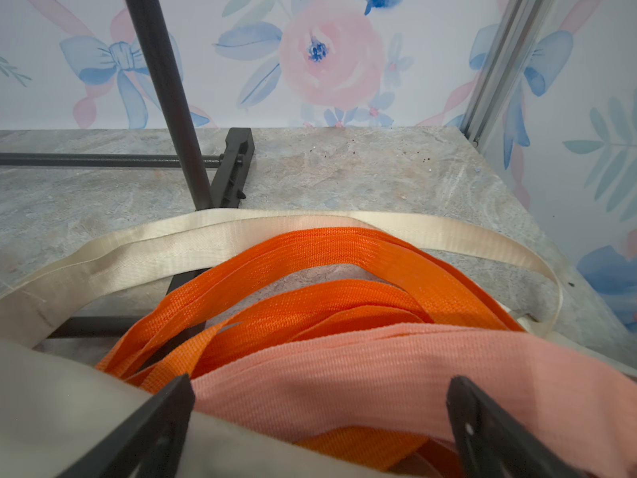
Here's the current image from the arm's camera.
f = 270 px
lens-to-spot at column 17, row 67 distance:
0.353 meters.
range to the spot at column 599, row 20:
0.260 meters.
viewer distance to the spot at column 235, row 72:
0.375 meters.
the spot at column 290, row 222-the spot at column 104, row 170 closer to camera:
The spot at column 290, row 222.
